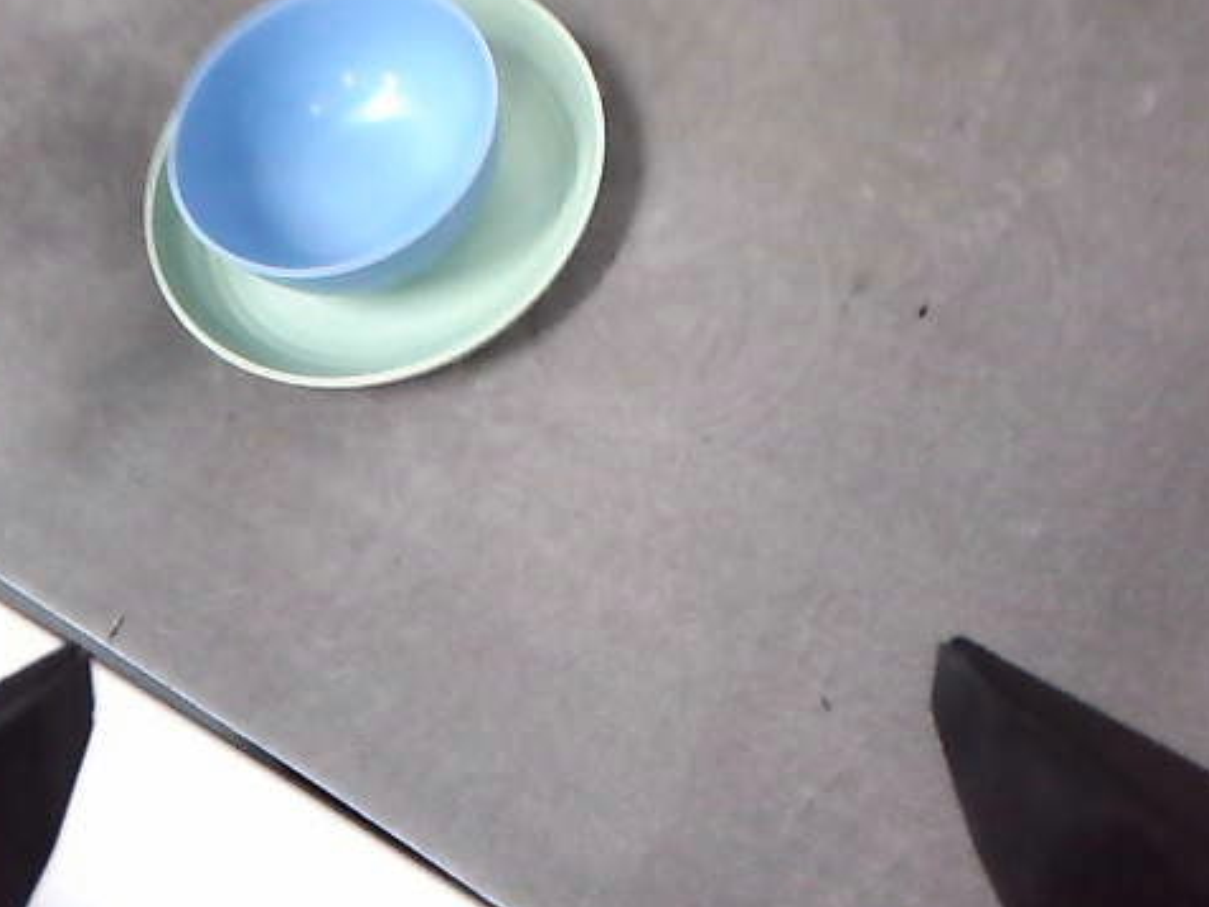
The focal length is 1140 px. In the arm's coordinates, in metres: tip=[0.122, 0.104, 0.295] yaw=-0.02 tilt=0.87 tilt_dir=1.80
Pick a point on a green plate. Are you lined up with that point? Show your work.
Green plate: at (280, 331)
Going straight down, the gripper lands at: (751, 878)
Offset right in the image: about -0.177 m
Offset up in the image: about 0.214 m
Image right, in the arm's axes = (cos(yaw), sin(yaw)) = (cos(-0.02), sin(-0.02)) = (1.000, -0.020)
Image up, in the arm's axes = (-sin(yaw), cos(yaw)) = (0.020, 1.000)
Move = offset right * image right + offset up * image up = -0.177 * (1.000, -0.020) + 0.214 * (0.020, 1.000) = (-0.173, 0.218) m
Goal = tip + move = (0.122, 0.104) + (-0.173, 0.218) = (-0.051, 0.322) m
Distance to move = sqrt((-0.173)^2 + 0.218^2) = 0.278 m
Lined up (within 0.02 m)? 0.278 >= 0.02, so no
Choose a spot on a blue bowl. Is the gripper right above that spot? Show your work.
Blue bowl: at (336, 120)
Going straight down, the gripper lands at: (751, 878)
Offset right in the image: about -0.149 m
Offset up in the image: about 0.303 m
Image right, in the arm's axes = (cos(yaw), sin(yaw)) = (cos(-0.02), sin(-0.02)) = (1.000, -0.020)
Image up, in the arm's axes = (-sin(yaw), cos(yaw)) = (0.020, 1.000)
Move = offset right * image right + offset up * image up = -0.149 * (1.000, -0.020) + 0.303 * (0.020, 1.000) = (-0.143, 0.306) m
Goal = tip + move = (0.122, 0.104) + (-0.143, 0.306) = (-0.021, 0.410) m
Distance to move = sqrt((-0.143)^2 + 0.306^2) = 0.338 m
Lined up (within 0.02 m)? 0.338 >= 0.02, so no
